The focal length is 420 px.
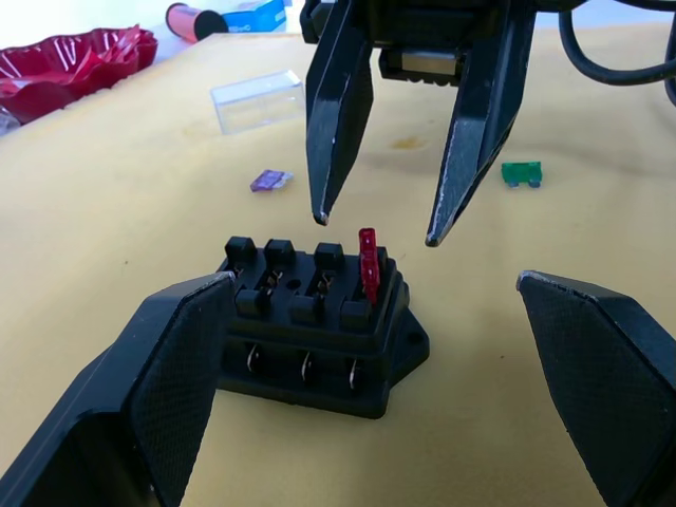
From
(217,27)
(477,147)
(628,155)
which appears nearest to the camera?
(477,147)

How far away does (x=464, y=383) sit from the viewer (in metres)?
0.130

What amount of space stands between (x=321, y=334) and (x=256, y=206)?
119mm

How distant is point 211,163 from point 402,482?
0.226 metres

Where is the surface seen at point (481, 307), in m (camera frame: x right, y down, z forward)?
(0.054, 0.023, 0.150)

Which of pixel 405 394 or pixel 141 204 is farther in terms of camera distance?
pixel 141 204

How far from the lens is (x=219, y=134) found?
1.015ft

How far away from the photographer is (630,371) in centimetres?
6.3

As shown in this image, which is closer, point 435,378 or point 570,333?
point 570,333

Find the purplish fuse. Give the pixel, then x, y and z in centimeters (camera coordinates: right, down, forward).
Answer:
(270, 181), at (-3.7, -3.7, 24.0)

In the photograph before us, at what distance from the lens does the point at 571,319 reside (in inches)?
3.11

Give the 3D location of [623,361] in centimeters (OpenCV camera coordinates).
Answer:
(4.6, 1.9, 6.5)

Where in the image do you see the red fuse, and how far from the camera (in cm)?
(369,264), 12.0 cm

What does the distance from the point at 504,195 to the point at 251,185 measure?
136 mm

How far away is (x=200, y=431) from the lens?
0.255 ft

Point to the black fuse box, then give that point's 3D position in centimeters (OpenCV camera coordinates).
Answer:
[317,317], at (-0.5, 2.2, 12.5)

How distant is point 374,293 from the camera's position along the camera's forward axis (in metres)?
0.125

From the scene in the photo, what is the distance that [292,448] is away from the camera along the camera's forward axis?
121mm

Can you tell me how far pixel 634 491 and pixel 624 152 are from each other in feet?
0.676

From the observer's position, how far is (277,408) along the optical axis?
0.437 ft
